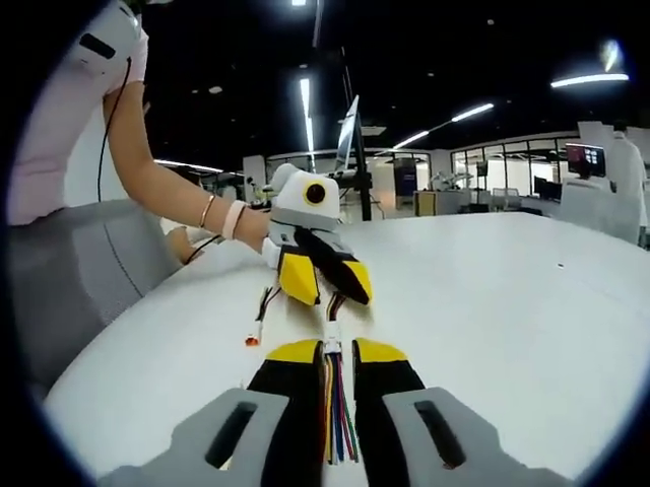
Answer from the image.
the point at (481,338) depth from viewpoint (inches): 5
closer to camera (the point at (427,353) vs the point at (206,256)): point at (427,353)
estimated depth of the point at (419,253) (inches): 13
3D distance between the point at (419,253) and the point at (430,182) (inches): 216
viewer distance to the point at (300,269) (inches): 6
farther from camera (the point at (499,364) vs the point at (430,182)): point at (430,182)
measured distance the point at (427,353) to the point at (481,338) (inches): 2
